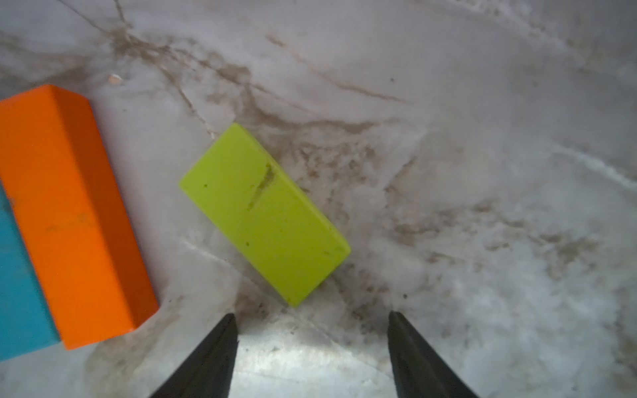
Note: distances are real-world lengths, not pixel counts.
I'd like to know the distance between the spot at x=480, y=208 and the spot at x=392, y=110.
About 5.3 cm.
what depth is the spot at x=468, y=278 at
About 9.5 cm.
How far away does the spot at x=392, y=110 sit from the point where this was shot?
About 9.1 cm.
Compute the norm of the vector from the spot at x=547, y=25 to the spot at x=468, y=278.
About 9.9 cm.
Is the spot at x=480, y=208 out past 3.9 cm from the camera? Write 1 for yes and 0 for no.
1
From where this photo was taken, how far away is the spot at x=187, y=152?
About 9.2 cm.
